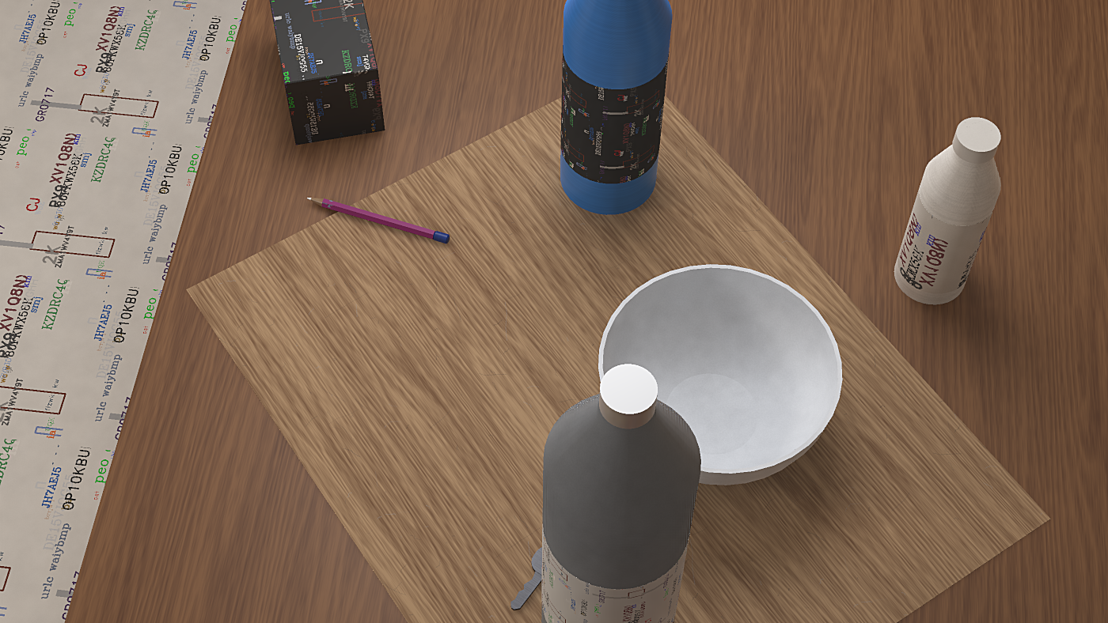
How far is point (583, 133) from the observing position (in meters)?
1.260

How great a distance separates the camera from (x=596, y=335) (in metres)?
1.274

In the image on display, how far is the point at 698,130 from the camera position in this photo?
1381 mm

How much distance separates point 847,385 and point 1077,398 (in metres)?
0.167

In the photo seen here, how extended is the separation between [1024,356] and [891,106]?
0.249 metres

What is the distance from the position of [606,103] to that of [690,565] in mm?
330

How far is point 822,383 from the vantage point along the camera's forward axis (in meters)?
1.203

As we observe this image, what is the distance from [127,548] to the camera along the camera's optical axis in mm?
1177

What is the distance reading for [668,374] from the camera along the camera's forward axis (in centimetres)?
124.8

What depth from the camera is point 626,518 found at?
0.927 meters

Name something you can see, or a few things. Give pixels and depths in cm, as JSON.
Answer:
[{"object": "box", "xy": [328, 68], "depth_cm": 131.3}]

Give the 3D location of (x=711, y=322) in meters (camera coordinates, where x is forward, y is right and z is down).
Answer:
(1.251, 0.115, 0.008)

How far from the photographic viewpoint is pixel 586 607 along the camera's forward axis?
102.8 cm

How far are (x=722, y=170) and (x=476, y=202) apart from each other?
7.75 inches

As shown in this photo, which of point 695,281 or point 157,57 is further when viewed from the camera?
point 157,57

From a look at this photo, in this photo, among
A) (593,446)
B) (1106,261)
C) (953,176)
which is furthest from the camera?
(1106,261)

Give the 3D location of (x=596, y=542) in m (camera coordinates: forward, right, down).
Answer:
(0.949, 0.023, 0.128)

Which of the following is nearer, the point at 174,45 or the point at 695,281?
the point at 695,281
